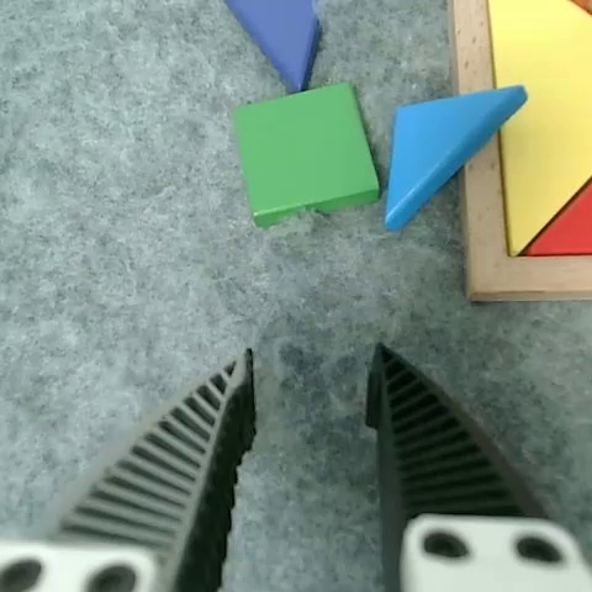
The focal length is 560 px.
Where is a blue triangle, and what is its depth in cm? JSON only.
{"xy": [438, 142], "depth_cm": 14.8}
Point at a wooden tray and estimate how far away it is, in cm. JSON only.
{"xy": [484, 233], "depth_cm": 14.6}
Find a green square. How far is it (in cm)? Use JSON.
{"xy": [304, 151], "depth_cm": 15.4}
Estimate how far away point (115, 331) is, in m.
0.159
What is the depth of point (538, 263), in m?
0.143
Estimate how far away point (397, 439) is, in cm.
10.1
